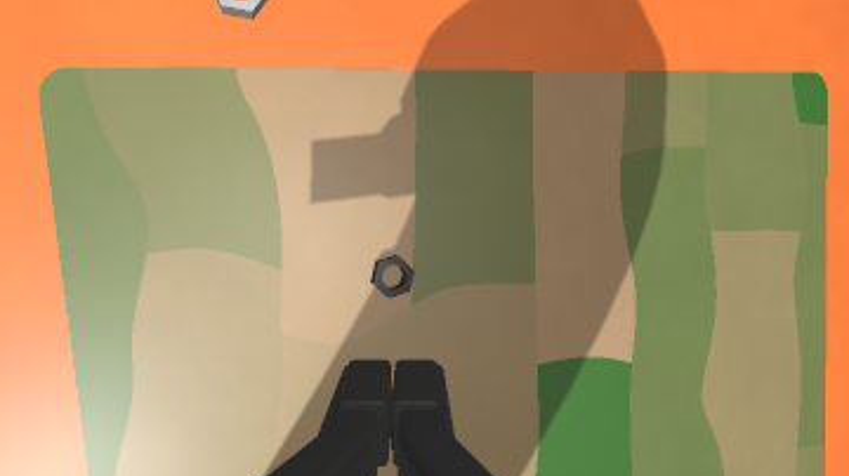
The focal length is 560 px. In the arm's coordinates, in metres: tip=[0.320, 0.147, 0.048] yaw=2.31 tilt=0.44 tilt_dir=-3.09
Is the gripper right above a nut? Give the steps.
Nut: at (404, 276)
Spot straight below the gripper: (337, 313)
Gap right in the picture ≈ 0.028 m
Gap up in the picture ≈ 0.016 m
Picture right, in the arm's axes = (cos(yaw), sin(yaw)) = (cos(2.31), sin(2.31)) = (-0.674, 0.739)
Picture up, in the arm's axes = (-sin(yaw), cos(yaw)) = (-0.739, -0.674)
Move = gap right × picture right + gap up × picture up = 0.028 × (-0.674, 0.739) + 0.016 × (-0.739, -0.674) = (-0.031, 0.010) m
New position = tip + move = (0.320, 0.147) + (-0.031, 0.010) = (0.289, 0.157) m
Length of the move = √((-0.031)² + 0.010²) = 0.033 m
Lined up (within 0.02 m)? 0.033 ≥ 0.02, so no
